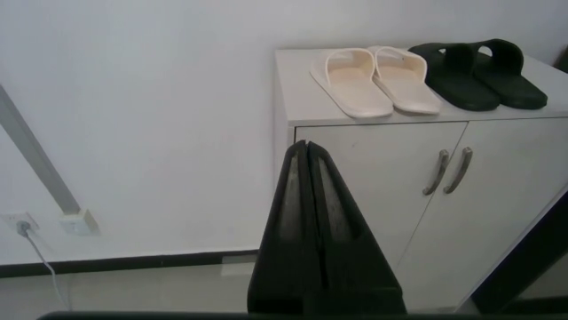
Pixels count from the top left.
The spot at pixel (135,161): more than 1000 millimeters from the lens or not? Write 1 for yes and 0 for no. 0
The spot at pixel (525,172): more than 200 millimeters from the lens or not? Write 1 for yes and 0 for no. 1
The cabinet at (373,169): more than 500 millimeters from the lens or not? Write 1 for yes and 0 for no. 0
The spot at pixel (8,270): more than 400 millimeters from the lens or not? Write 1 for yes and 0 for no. 1
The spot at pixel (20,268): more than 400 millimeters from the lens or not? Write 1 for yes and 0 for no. 1
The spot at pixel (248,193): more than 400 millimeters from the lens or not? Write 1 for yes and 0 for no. 1
